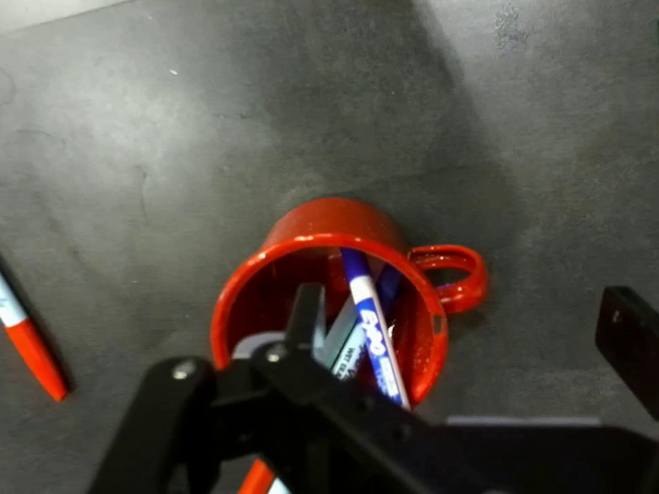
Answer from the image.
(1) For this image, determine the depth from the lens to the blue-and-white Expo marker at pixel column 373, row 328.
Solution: 20.5 cm
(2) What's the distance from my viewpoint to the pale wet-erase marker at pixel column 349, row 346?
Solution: 21.3 cm
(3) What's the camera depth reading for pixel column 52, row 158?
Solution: 26.5 cm
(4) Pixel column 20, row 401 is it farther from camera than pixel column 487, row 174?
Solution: yes
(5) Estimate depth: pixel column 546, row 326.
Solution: 27.6 cm
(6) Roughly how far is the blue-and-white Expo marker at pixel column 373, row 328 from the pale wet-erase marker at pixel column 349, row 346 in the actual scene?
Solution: 1.6 cm
